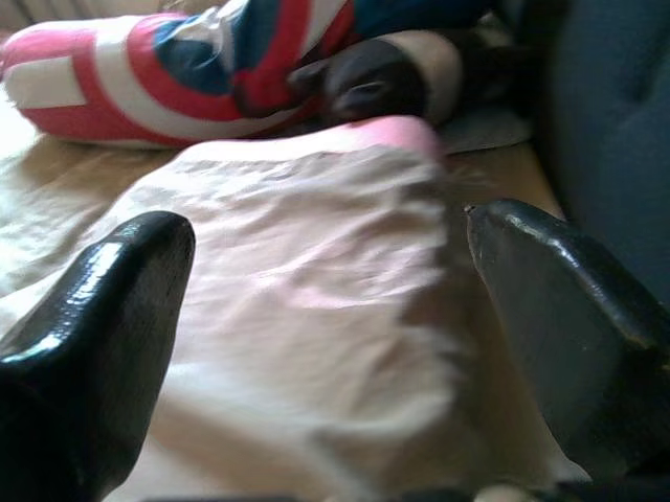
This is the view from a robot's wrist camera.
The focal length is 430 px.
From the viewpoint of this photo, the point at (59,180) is 28.6 inches away.
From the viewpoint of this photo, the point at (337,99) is 20.6 inches away.
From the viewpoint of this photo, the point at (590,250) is 2.7 inches away.
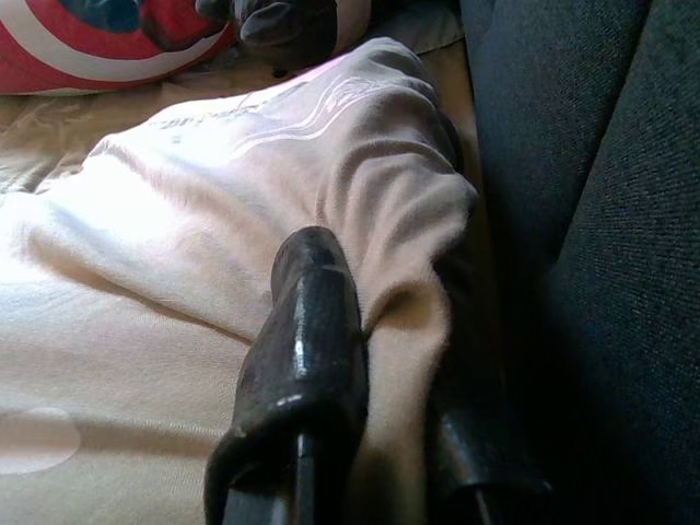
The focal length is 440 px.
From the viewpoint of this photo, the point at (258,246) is 4.6 inches away.
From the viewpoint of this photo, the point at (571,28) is 6.9 inches away.
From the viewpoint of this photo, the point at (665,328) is 4.6 inches away.
